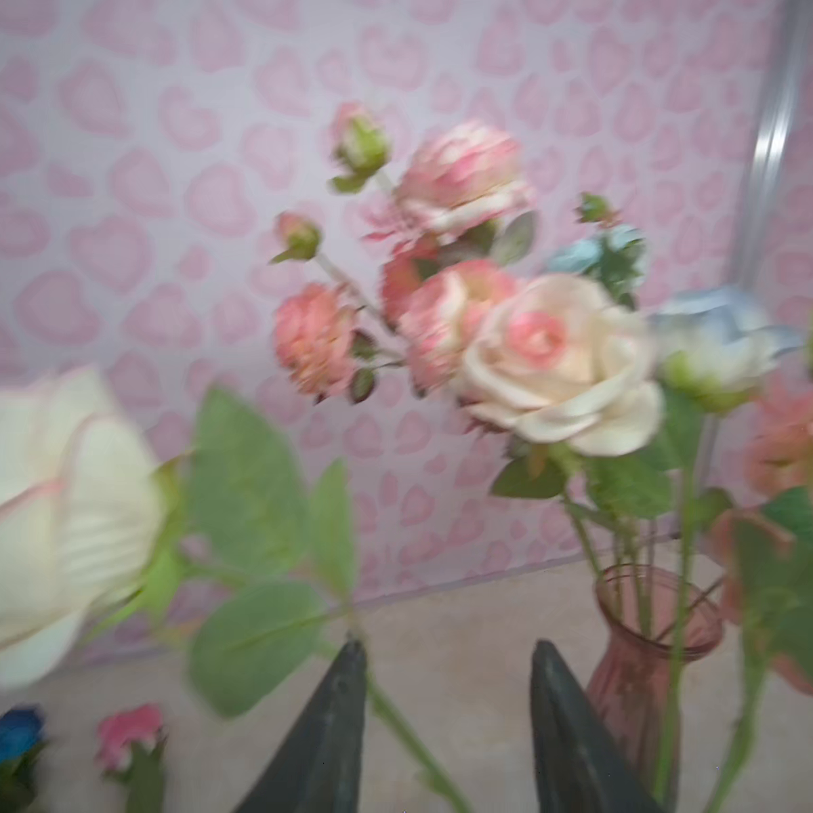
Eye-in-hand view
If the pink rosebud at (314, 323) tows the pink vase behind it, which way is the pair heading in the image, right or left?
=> left
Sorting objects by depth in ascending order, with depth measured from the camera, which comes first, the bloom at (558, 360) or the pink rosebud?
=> the bloom
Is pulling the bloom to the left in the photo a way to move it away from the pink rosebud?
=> no
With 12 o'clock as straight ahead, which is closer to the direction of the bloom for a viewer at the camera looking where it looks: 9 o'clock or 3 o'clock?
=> 3 o'clock
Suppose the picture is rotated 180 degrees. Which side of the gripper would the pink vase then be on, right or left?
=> left
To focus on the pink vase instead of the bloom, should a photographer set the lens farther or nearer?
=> farther
